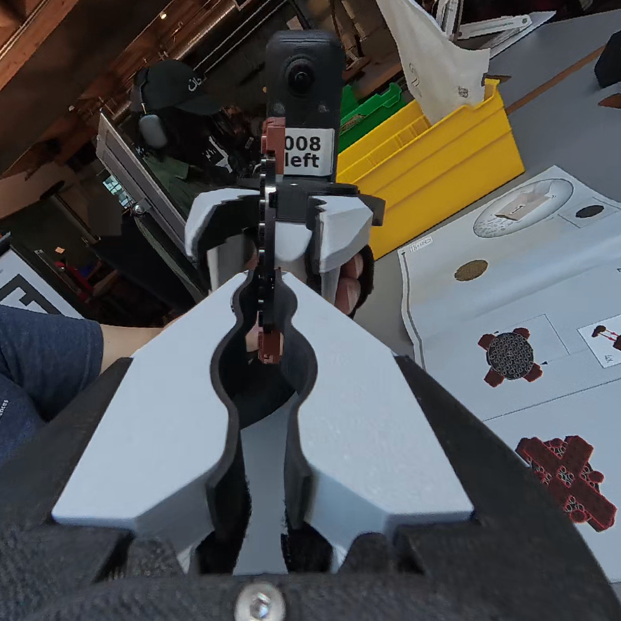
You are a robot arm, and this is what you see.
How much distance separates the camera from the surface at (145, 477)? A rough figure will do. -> I'd estimate 7 cm.
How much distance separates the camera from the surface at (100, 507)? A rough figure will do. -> I'd estimate 6 cm.
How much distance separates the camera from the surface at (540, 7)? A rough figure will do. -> I'd estimate 382 cm.
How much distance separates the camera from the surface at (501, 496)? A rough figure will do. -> I'd estimate 7 cm.
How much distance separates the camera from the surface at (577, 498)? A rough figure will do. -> I'd estimate 21 cm.
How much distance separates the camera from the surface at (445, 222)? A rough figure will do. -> I'd estimate 52 cm.
